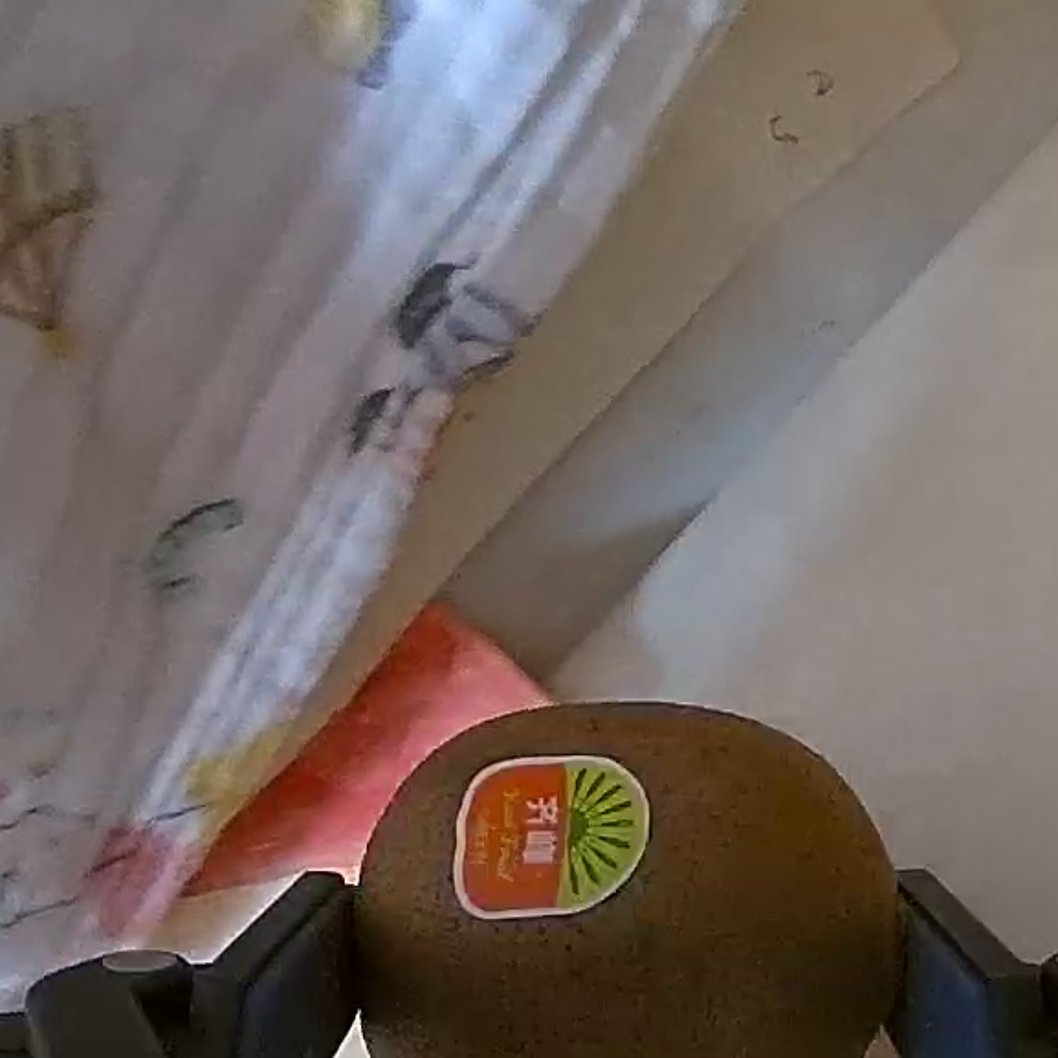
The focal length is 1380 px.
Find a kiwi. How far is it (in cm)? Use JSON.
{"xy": [648, 992], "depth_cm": 11.3}
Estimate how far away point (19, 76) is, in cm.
16.5
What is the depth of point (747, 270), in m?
0.26
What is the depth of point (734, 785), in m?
0.12
